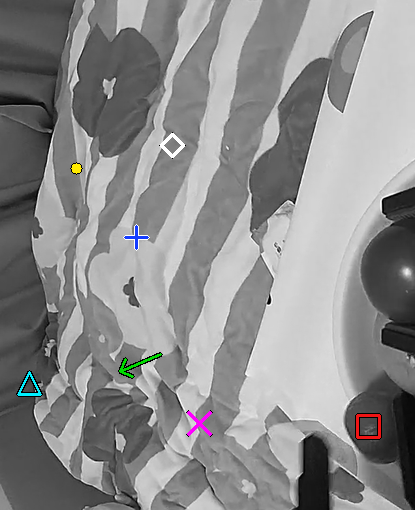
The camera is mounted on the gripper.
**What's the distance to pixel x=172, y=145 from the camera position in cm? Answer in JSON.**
{"estimate_cm": 63.6}

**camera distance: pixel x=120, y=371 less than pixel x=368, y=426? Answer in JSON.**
{"estimate": false}

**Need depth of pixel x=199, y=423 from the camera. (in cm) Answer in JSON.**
{"estimate_cm": 72.5}

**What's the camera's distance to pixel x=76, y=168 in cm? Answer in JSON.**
{"estimate_cm": 89.6}

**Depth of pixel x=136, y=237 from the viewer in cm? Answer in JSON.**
{"estimate_cm": 71.2}

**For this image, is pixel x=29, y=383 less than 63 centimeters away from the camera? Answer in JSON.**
{"estimate": false}

